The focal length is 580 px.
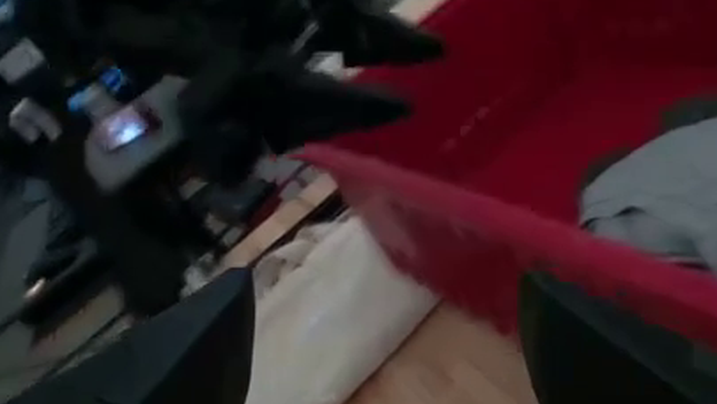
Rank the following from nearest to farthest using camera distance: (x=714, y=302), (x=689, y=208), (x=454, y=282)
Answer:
(x=714, y=302) < (x=689, y=208) < (x=454, y=282)

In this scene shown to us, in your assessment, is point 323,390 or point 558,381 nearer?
point 558,381

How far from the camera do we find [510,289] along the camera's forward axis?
0.436m

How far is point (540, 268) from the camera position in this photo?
0.359 metres

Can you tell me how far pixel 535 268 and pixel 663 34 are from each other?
0.453m

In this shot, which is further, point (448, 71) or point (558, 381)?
point (448, 71)

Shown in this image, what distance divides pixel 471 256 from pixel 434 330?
21.3 centimetres

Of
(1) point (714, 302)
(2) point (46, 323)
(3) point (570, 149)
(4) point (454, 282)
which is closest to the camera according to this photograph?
(1) point (714, 302)

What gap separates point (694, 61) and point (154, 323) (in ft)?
2.396

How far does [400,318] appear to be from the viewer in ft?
2.086

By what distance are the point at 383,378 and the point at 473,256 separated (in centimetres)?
23.8

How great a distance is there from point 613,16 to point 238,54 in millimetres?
559

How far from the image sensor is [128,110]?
1261 mm

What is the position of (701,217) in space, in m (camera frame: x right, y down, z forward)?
(0.232, 0.010, 0.400)

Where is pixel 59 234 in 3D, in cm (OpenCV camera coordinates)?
(-65.0, 7.1, 123.7)

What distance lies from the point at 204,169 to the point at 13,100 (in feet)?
1.257

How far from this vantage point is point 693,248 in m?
0.394

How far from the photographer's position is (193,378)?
0.073 meters

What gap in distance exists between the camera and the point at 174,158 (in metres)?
1.152

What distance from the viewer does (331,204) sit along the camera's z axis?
3.033 feet

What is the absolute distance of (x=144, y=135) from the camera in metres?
1.255

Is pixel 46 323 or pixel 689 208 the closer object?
pixel 689 208

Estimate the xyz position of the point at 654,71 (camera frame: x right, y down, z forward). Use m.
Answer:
(0.355, -0.157, 0.707)
